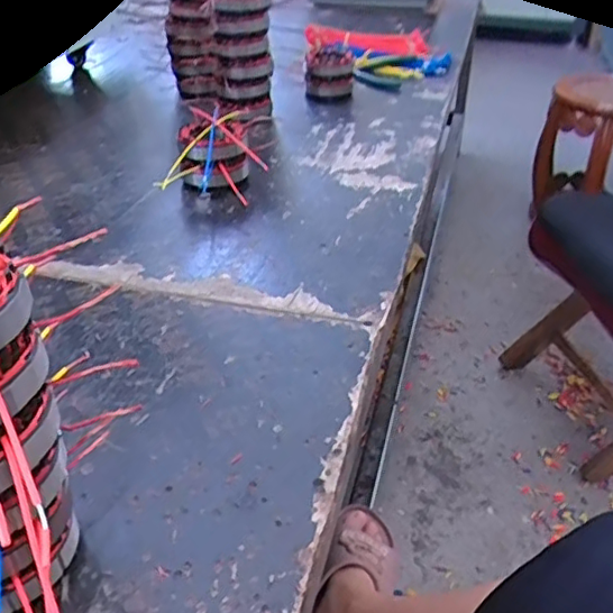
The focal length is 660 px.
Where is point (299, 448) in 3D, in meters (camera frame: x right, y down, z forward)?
(-0.005, 0.100, 0.461)

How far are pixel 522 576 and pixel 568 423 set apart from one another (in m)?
0.731

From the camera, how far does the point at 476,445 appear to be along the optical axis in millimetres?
1170

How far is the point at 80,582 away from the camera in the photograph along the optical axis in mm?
382

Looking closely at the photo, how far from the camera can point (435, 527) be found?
3.408 ft

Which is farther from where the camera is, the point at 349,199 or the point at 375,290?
the point at 349,199

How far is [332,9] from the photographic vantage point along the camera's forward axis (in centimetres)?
169.8

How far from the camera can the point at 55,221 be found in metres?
0.753

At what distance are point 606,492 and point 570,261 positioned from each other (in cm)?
38.5

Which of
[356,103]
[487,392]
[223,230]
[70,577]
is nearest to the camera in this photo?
[70,577]

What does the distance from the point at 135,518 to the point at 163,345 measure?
0.577ft

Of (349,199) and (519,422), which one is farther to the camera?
(519,422)

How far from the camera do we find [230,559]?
1.288 ft

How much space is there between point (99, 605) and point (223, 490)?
0.102 m

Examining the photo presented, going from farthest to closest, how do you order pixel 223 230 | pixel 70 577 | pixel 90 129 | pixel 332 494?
pixel 90 129
pixel 223 230
pixel 332 494
pixel 70 577

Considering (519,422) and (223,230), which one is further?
(519,422)

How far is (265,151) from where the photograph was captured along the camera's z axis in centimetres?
94.0

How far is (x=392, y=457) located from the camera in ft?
3.767

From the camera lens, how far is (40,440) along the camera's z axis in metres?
0.324

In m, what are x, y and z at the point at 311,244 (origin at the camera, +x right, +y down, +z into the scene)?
(0.005, -0.066, 0.701)

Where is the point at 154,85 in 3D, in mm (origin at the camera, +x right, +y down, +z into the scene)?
(-261, -379, 1129)

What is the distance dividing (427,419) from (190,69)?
0.759 meters

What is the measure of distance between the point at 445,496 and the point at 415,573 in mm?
161
